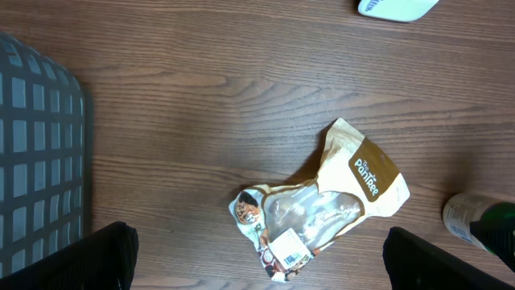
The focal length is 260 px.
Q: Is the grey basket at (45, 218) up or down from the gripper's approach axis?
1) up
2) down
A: 2
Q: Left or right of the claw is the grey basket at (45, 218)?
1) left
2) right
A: 1
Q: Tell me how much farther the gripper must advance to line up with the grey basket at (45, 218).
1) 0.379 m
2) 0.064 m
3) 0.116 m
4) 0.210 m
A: 3
